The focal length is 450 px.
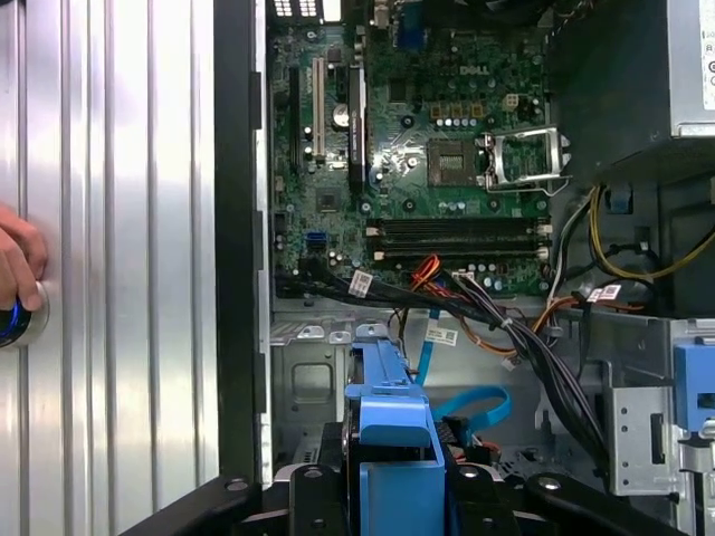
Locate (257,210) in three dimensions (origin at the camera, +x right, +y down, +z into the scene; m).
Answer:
(-0.052, -0.033, 0.237)

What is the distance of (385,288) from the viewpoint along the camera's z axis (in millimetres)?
317

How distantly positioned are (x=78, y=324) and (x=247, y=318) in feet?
0.864

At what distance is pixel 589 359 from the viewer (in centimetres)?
33.2

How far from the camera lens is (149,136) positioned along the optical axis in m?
0.408

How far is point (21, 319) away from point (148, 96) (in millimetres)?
228

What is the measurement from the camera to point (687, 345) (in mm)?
243

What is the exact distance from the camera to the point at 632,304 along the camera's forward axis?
363 mm

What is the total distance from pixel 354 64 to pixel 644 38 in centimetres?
19.1

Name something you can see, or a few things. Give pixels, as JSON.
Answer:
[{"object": "light-blue cable", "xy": [489, 417]}]

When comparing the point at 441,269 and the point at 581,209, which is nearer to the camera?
the point at 441,269

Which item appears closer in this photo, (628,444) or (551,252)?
(628,444)

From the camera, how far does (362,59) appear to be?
13.24 inches

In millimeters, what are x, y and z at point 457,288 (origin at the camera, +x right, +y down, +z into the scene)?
(79, 12, 344)

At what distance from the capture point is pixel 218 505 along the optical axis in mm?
97

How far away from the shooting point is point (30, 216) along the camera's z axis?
1.330ft

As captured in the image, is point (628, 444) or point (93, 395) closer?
point (628, 444)

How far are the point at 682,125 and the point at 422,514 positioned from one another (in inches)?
10.64
